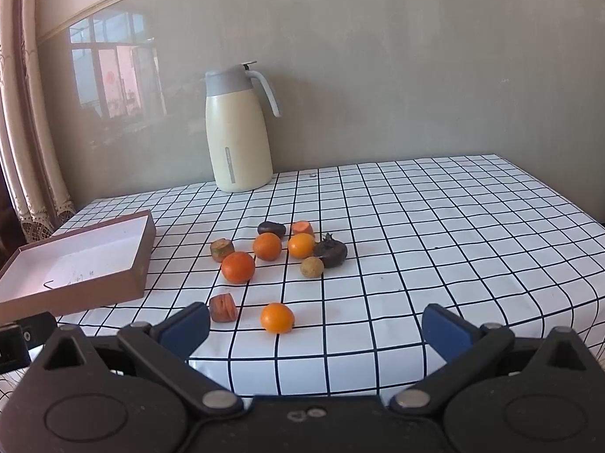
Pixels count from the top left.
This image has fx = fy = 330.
distance between the brown chunk at (x=223, y=308) and the cream thermos jug at (x=238, y=134)	41 centimeters
true width of the dark fruit	4 centimeters
